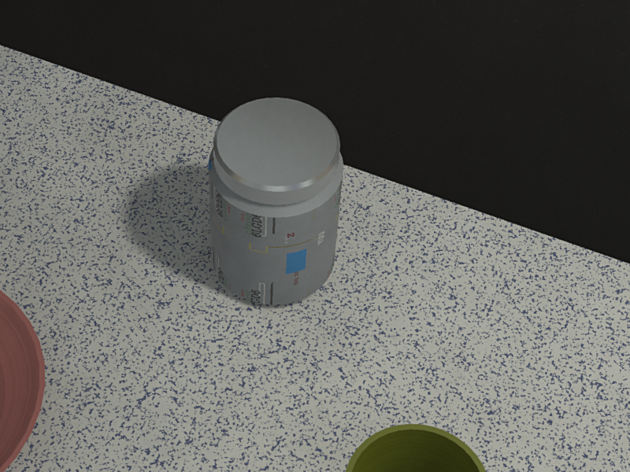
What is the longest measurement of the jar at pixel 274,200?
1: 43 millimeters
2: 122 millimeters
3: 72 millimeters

2

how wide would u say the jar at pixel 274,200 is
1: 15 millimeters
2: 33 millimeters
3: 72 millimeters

3

